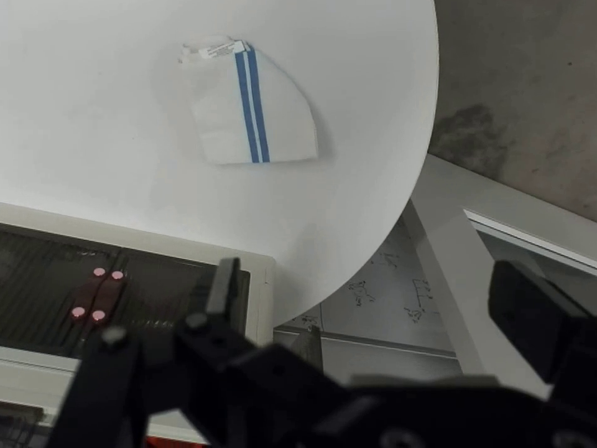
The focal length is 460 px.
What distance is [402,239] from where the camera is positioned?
1445 mm

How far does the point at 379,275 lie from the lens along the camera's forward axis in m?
1.28

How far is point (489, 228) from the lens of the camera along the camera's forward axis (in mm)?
1218

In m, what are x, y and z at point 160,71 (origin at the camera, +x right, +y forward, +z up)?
(-0.175, 0.570, 0.193)

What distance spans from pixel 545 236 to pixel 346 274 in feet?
2.58

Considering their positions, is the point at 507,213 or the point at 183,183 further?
the point at 507,213

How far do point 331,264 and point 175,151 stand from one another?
12.13 inches

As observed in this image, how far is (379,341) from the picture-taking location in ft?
3.60

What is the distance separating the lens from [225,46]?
1.769 ft

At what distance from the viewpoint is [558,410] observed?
82mm

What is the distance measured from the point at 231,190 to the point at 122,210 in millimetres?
177

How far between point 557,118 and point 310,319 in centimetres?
97.8

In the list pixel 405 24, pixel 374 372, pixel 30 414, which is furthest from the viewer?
pixel 374 372

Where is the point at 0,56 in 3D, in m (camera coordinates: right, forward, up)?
(-0.375, 0.557, 0.211)

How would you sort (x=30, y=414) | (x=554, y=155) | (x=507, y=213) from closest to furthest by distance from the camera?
(x=30, y=414) < (x=507, y=213) < (x=554, y=155)

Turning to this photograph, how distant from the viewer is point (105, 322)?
1.838 ft

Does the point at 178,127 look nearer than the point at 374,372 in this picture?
Yes

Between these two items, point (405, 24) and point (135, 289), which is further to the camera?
point (135, 289)

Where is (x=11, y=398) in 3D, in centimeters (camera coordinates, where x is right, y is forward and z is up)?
(-29.2, 45.1, -17.8)

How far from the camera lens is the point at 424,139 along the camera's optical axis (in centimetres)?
62.5

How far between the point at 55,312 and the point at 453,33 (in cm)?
119.3

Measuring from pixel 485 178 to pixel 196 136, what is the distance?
1135mm

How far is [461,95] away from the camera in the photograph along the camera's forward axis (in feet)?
4.48
